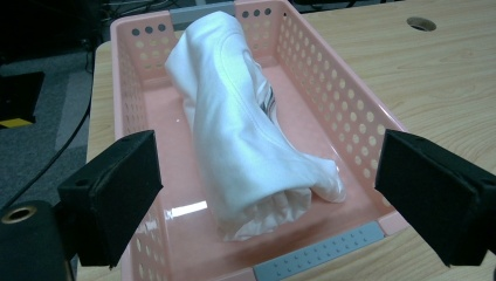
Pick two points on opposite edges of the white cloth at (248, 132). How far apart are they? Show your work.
True size: about 21.4 cm
Opposite edges: (200, 19), (287, 222)
Apparent size = sqrt((287 - 200)^2 + (222 - 19)^2) = 221 px
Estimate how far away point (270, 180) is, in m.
0.154
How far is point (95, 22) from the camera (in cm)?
132.9
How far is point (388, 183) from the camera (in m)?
0.091
